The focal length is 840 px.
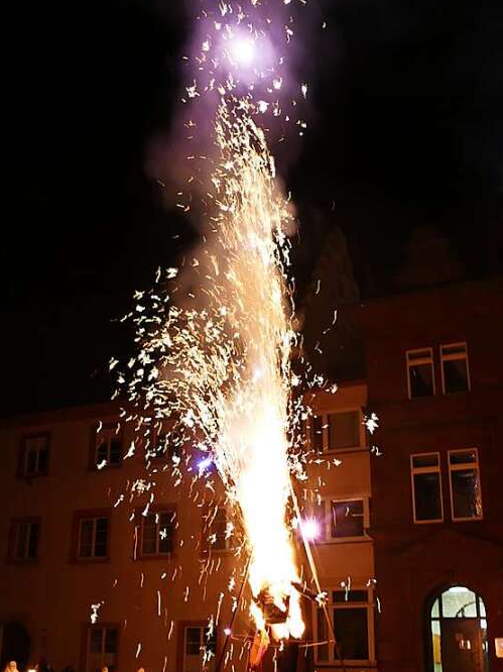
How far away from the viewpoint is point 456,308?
82.6ft

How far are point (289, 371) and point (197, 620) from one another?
29.0 feet

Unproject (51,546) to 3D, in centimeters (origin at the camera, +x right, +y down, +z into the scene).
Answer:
(-721, 761, 2983)

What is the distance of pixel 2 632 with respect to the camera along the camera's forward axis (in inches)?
1167

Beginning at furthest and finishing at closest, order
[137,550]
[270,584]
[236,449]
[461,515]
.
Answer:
[137,550] → [461,515] → [236,449] → [270,584]

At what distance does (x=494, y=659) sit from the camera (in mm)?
21798

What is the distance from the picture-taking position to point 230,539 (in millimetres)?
26725

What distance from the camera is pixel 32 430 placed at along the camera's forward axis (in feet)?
105

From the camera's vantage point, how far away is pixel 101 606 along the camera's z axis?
2803 centimetres

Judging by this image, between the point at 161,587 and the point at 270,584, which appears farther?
the point at 161,587

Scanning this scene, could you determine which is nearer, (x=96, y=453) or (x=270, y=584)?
(x=270, y=584)

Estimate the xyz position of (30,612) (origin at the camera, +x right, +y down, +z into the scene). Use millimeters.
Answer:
(-7869, 9877, 29278)

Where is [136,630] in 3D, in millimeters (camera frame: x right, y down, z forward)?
(-3772, 9671, 27139)

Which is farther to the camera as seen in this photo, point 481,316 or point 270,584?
point 481,316

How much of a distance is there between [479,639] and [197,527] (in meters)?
9.40

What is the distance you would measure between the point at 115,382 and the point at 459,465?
13.3 metres

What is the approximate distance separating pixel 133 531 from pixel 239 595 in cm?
488

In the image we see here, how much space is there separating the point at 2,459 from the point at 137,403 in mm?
6354

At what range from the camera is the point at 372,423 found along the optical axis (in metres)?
25.4

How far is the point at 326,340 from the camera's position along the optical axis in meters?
32.8

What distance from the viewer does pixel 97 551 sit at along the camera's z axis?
2910cm

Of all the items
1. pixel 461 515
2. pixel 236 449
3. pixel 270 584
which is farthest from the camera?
pixel 461 515

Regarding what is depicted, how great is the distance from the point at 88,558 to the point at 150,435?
483cm
